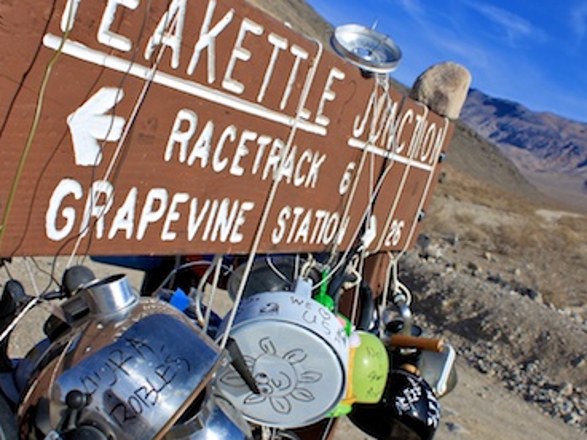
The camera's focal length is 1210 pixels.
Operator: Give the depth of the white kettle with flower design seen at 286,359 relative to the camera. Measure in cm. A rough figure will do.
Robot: Approximately 146 cm.
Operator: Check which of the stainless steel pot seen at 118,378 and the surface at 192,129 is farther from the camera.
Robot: The surface at 192,129.
